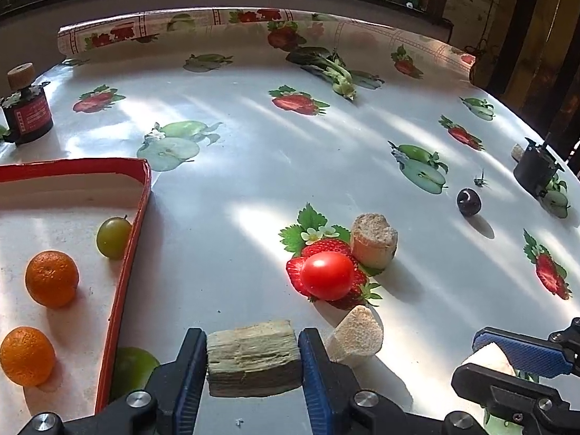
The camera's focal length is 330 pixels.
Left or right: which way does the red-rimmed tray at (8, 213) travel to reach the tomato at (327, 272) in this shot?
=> right
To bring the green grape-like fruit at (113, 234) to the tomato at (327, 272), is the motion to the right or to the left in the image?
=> right
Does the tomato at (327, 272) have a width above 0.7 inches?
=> Yes.
